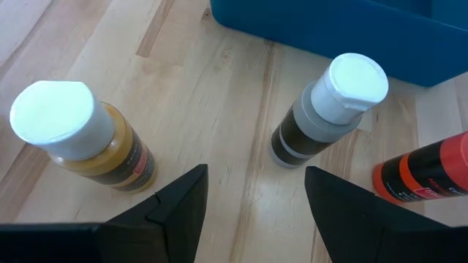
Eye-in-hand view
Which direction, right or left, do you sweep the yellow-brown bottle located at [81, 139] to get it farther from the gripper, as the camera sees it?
left

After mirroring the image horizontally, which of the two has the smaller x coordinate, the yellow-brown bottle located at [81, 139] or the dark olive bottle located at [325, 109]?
the dark olive bottle

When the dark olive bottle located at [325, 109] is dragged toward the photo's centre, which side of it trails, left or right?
right

